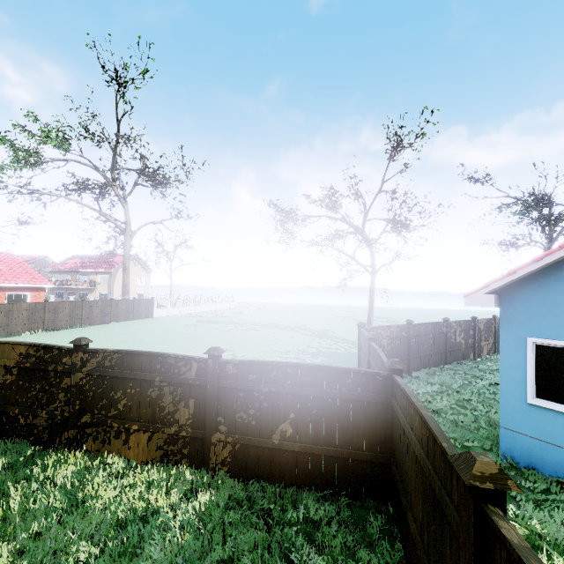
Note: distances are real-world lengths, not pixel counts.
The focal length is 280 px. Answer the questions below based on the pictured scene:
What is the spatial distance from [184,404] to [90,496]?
6.31 ft

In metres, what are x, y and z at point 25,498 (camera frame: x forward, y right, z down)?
(4.61, -4.20, 3.53)

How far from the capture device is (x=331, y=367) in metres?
5.11

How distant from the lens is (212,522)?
14.3 feet

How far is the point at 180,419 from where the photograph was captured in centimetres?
566

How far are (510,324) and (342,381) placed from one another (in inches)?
172

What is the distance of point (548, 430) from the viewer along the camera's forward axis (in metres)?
5.80

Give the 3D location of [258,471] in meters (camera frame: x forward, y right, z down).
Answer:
(5.36, -0.44, 3.61)

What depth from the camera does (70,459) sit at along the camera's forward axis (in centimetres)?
577

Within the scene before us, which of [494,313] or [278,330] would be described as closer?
[278,330]

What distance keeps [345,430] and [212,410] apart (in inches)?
99.2

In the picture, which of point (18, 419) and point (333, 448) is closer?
point (333, 448)

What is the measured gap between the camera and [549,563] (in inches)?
153

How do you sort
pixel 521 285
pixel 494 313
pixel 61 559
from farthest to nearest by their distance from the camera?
pixel 494 313
pixel 521 285
pixel 61 559

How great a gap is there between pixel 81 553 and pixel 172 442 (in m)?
2.06

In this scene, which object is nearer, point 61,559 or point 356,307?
point 61,559

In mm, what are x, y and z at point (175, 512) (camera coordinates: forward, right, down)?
(4543, -1711, 3712)

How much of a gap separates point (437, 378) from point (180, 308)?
36.2m

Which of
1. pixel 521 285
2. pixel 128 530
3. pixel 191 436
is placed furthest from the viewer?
pixel 521 285

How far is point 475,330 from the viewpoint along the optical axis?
16703 millimetres

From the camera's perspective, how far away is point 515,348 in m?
6.30

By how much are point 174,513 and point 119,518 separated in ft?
2.71

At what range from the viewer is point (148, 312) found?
34344 millimetres
